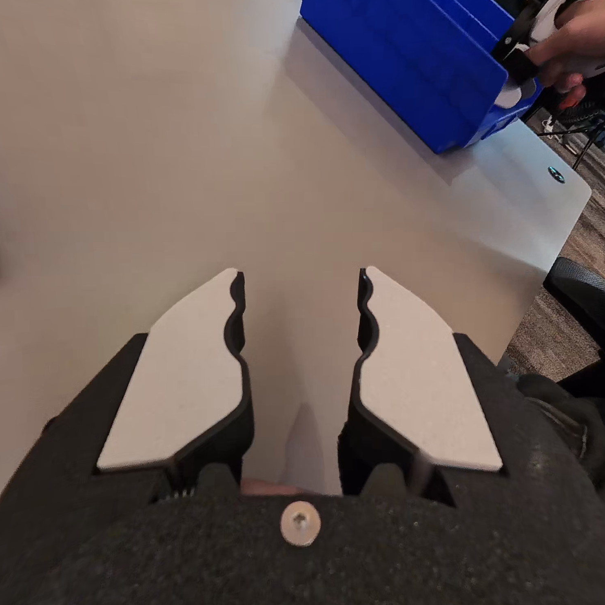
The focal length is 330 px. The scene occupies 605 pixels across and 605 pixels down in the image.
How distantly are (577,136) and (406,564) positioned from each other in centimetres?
408.2

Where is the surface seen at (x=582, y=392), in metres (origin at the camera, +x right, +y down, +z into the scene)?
(0.372, 0.119, 0.437)

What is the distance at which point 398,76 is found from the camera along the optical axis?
373mm

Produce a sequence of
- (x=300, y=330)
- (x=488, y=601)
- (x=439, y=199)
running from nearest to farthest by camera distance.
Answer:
(x=488, y=601) → (x=300, y=330) → (x=439, y=199)

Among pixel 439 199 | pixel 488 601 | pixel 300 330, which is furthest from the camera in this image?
pixel 439 199

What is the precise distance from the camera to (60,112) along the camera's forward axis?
8.58 inches

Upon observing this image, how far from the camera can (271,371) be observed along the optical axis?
195 mm

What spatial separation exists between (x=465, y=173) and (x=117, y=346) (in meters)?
0.416

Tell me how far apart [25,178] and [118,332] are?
10.9 centimetres

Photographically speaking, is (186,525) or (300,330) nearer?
(186,525)

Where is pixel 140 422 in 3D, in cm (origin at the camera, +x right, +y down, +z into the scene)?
(-3.4, 2.5, 6.9)

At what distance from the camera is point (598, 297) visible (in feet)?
1.198

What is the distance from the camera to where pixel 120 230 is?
0.198m

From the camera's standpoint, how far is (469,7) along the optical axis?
1.473 feet

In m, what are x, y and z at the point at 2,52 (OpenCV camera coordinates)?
(-0.205, -0.171, 0.221)

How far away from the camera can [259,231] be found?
238mm

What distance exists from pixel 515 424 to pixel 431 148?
0.405 metres

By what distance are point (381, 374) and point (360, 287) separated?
51 millimetres

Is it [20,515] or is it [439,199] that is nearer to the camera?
[20,515]

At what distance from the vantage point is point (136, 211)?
0.207m

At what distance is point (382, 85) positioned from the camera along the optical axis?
0.392 m

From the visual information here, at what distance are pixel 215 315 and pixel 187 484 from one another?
0.046 metres

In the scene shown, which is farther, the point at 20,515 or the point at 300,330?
the point at 300,330
